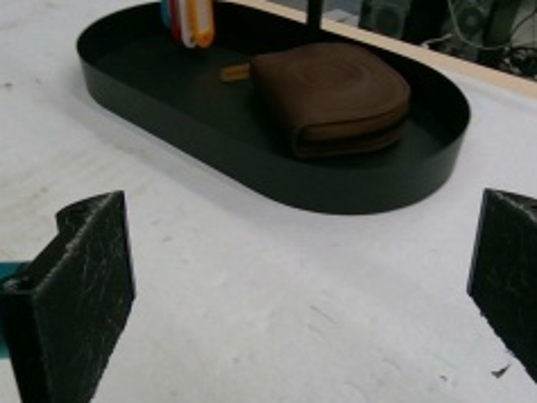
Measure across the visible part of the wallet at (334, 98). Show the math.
True span ≈ 8.9 cm
Opposite edges: (269, 112), (409, 84)
Span in the image = √((409 - 269)² + (112 - 84)²) = 143 px
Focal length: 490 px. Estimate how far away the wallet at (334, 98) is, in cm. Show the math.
Depth = focal length × true span / span in the image = 490 × 8.9 / 143 = 30.5 cm
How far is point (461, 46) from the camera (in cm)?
155.9
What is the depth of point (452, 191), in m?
0.283
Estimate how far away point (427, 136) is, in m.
0.320
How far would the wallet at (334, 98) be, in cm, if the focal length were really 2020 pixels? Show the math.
Depth = focal length × true span / span in the image = 2020 × 8.9 / 143 = 125.7 cm
